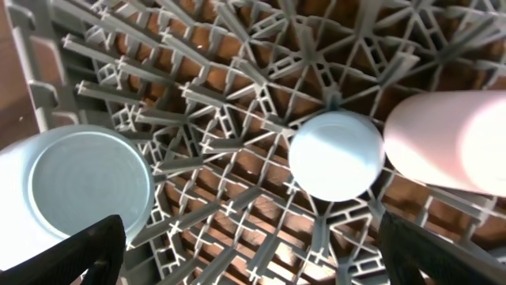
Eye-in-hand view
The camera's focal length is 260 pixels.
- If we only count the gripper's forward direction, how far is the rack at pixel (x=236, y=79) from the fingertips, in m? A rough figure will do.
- approximately 0.22 meters
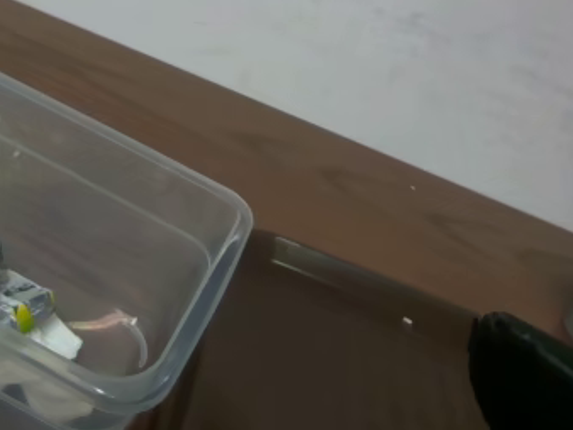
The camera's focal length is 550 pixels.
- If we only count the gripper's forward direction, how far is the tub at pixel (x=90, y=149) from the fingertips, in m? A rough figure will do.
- approximately 0.19 meters
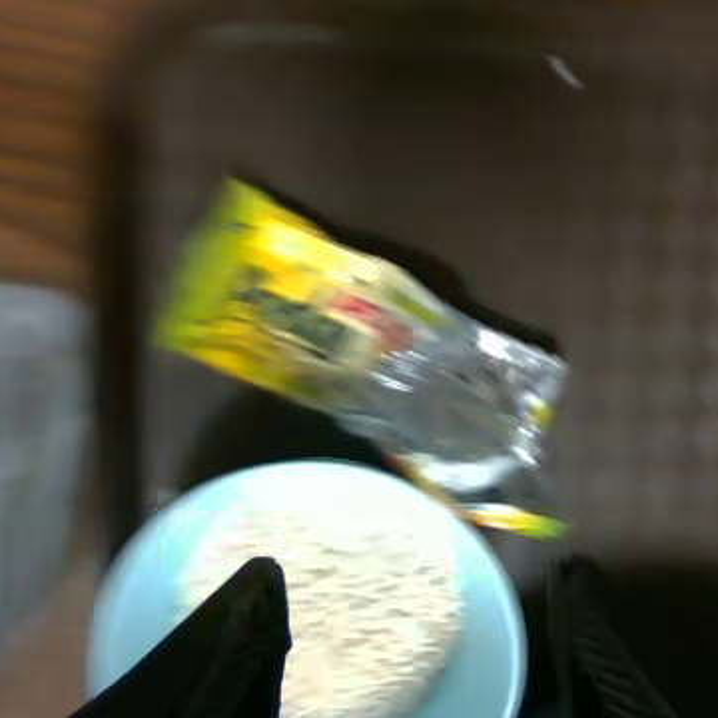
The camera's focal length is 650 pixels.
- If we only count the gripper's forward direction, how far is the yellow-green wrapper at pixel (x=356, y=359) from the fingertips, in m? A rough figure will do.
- approximately 0.12 meters
